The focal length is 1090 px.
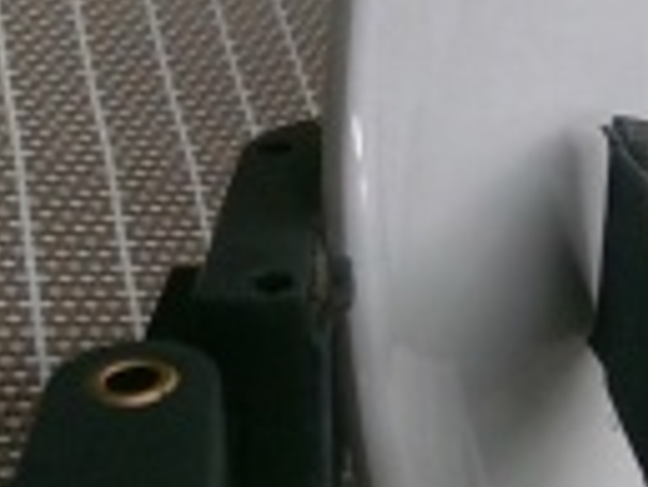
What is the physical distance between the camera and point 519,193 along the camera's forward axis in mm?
98

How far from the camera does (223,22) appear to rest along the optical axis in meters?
0.187

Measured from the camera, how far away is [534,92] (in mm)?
100

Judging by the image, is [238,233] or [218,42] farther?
[218,42]

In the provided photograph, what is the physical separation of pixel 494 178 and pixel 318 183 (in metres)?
0.016

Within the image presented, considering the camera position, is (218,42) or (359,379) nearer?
(359,379)

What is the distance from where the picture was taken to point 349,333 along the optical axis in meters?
0.083

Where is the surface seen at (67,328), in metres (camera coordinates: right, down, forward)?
(-0.032, 0.010, 0.139)

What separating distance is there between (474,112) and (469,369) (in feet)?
0.073

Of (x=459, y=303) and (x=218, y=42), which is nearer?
(x=459, y=303)

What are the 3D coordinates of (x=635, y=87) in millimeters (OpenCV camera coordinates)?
(33, -17, 114)

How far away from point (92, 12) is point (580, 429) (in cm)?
10.9

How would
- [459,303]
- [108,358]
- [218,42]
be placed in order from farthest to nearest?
[218,42]
[459,303]
[108,358]

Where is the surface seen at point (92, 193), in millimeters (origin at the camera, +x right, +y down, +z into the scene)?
(-32, -7, 152)

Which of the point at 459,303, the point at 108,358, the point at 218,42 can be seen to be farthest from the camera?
the point at 218,42

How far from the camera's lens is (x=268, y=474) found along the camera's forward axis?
7.7cm

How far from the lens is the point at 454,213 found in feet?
0.305

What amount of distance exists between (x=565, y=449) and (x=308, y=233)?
1.39 inches

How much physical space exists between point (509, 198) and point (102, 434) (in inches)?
1.82

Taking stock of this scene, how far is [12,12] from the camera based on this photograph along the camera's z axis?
16.6 cm

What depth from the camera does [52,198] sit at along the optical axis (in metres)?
0.149

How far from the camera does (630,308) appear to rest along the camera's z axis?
91 mm
